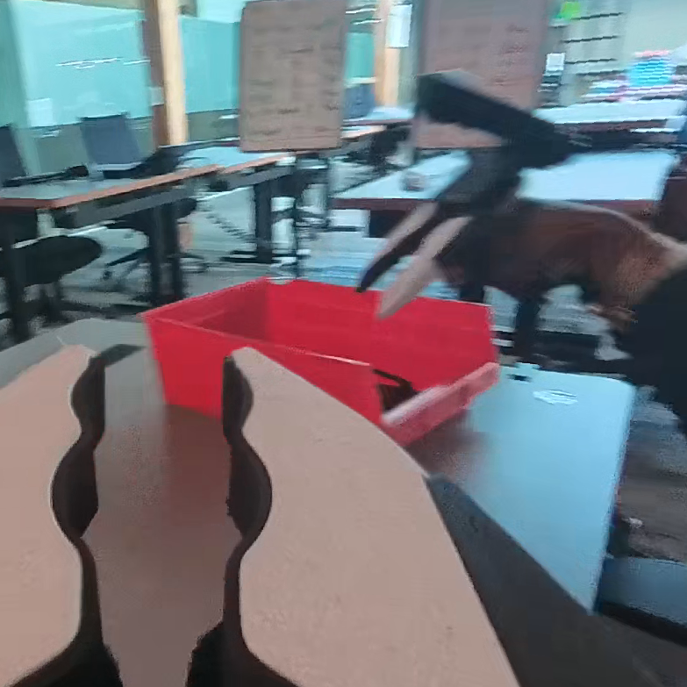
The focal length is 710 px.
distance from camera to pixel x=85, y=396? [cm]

10.5cm

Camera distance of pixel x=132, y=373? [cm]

85.0cm

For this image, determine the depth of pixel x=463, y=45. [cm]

161.7cm

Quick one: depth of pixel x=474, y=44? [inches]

63.7in

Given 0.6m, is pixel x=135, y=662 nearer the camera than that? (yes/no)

yes

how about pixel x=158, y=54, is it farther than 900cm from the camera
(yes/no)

no

